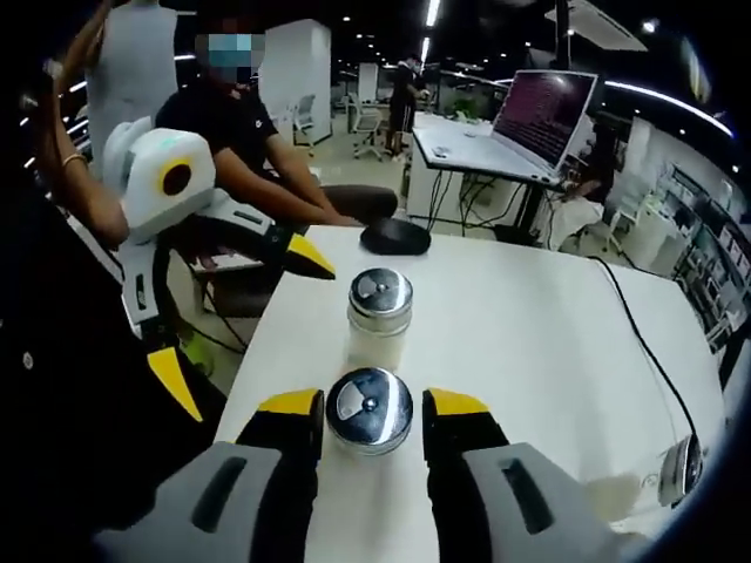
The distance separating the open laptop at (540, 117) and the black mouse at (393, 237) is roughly 438 mm.
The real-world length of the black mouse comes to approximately 102 mm.
